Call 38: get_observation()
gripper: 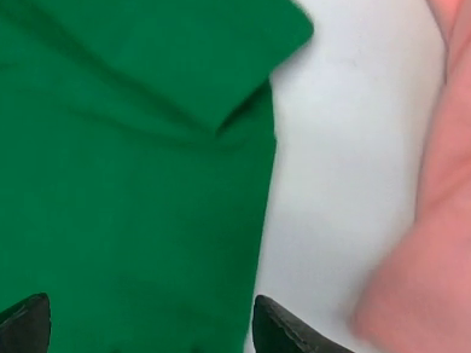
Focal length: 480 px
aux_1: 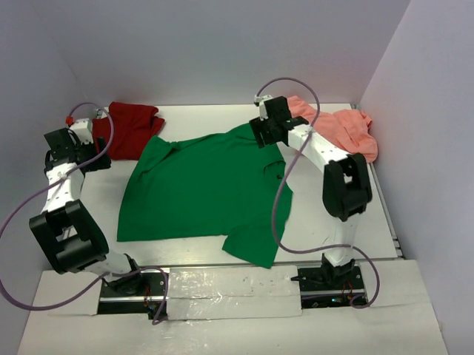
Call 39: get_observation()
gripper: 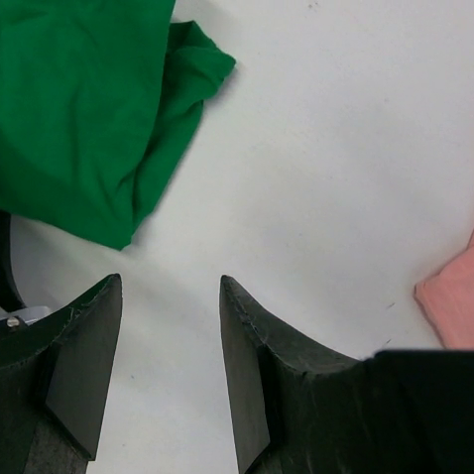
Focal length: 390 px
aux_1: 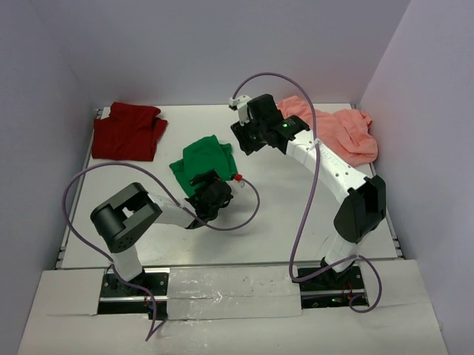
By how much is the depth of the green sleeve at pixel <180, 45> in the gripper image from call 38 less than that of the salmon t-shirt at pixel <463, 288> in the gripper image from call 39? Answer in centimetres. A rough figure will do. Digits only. 12
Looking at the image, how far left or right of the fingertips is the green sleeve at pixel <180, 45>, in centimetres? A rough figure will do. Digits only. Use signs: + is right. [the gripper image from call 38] 1
